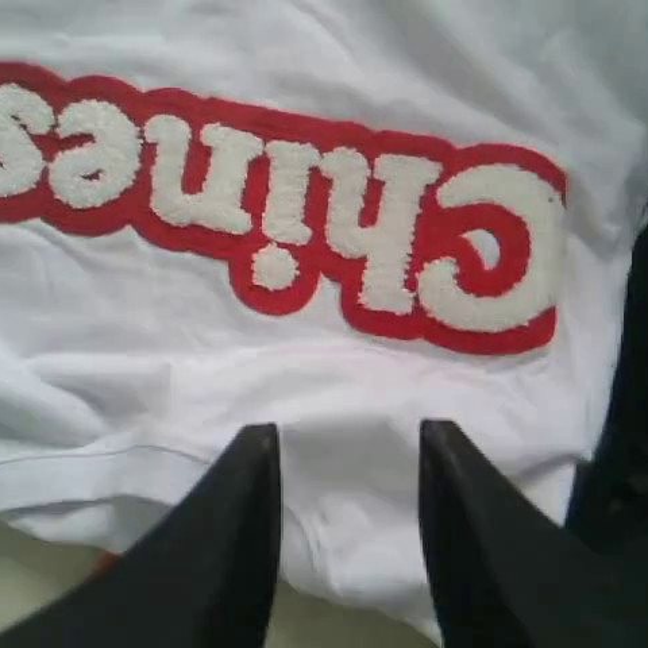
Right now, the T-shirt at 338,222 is 0.164 m from the gripper tips.
